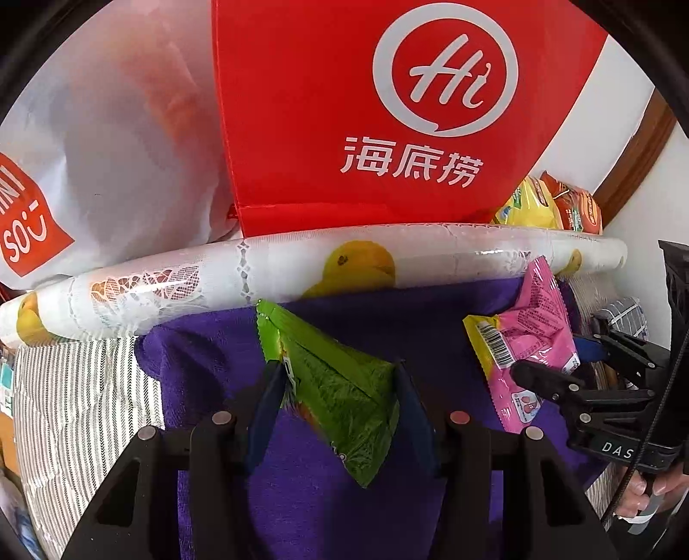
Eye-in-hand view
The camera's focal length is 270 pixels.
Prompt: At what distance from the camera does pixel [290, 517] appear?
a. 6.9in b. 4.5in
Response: b. 4.5in

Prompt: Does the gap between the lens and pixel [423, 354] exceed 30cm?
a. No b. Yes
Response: a. No

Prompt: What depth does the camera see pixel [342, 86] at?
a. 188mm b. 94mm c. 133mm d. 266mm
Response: b. 94mm

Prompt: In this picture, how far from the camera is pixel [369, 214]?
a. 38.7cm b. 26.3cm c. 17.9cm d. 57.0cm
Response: c. 17.9cm

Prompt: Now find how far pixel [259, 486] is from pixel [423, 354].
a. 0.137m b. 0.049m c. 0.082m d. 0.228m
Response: a. 0.137m

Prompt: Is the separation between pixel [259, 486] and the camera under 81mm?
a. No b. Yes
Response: a. No

